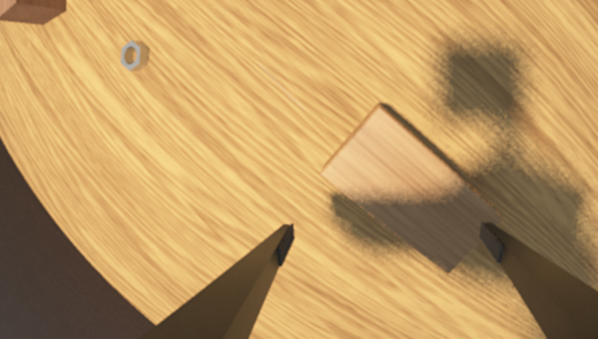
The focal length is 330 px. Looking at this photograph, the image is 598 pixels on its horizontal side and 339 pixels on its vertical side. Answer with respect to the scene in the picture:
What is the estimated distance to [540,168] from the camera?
18.2 centimetres

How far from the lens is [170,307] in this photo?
27.9 cm

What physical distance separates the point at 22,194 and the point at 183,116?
184.1cm

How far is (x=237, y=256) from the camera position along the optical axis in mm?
245

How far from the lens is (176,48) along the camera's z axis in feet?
0.697

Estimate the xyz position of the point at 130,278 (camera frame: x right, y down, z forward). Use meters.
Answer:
(-0.166, 0.107, 0.281)

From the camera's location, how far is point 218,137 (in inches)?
8.74

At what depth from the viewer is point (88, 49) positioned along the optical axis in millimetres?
230

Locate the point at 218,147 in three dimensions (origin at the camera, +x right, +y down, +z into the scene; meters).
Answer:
(-0.056, -0.014, 0.224)

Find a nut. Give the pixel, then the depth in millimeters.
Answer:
(129, 55), 217 millimeters

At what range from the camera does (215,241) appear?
9.67 inches

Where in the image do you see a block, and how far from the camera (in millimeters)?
(410,190), 178 millimeters

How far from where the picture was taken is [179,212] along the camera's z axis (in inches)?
9.66
